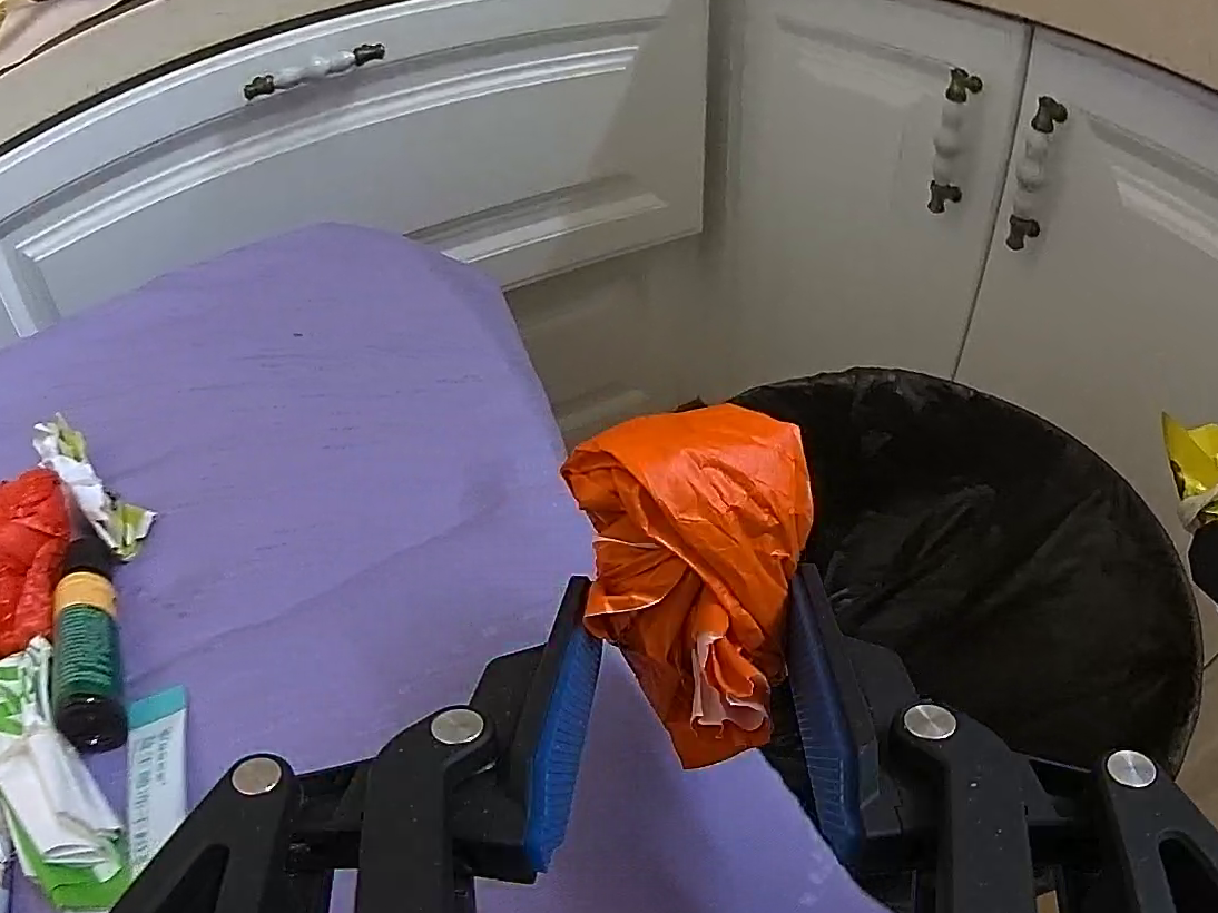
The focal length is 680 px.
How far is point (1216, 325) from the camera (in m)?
0.343
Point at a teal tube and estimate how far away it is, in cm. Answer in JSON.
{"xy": [151, 765], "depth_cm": 11.2}
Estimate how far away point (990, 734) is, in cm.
7.2
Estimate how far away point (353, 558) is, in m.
0.173
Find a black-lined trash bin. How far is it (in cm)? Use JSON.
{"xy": [993, 524], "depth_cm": 35.0}
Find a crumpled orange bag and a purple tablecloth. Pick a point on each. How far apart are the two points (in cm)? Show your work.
Crumpled orange bag: at (699, 534), depth ≈ 10.1 cm
Purple tablecloth: at (324, 447), depth ≈ 20.7 cm
Offset across the image ≈ 12.5 cm
Depth offset = 20.7 - 10.1 = 10.6 cm
Distance = sqrt(offset across the image^2 + depth offset^2) = sqrt(12.5^2 + 10.6^2) = 16.4 cm
